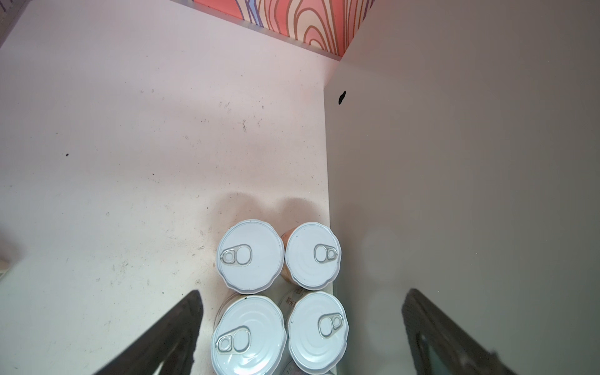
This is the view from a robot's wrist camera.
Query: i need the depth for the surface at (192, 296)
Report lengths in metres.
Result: Approximately 0.088 metres.
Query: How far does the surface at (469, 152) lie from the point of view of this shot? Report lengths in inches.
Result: Approximately 6.0 inches.
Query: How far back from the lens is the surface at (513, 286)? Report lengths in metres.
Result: Approximately 0.122 metres.
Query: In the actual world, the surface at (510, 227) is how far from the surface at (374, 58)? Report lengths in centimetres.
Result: Approximately 23.4 centimetres.
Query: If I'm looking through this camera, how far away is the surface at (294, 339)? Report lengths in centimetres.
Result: Approximately 22.5 centimetres.
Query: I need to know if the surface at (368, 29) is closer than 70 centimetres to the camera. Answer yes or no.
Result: Yes.
